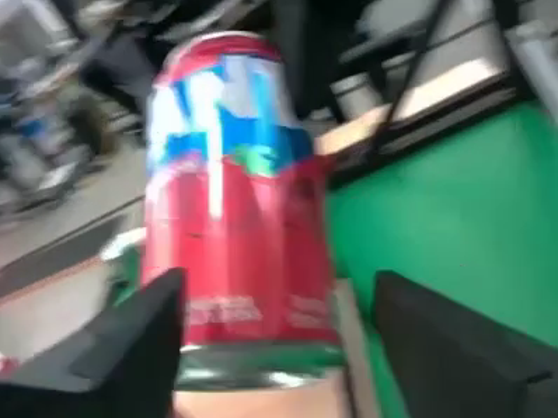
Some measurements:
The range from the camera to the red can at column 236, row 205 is 12.9 centimetres.
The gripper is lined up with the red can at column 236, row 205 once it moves 1.1 centimetres left and 1.2 centimetres up.
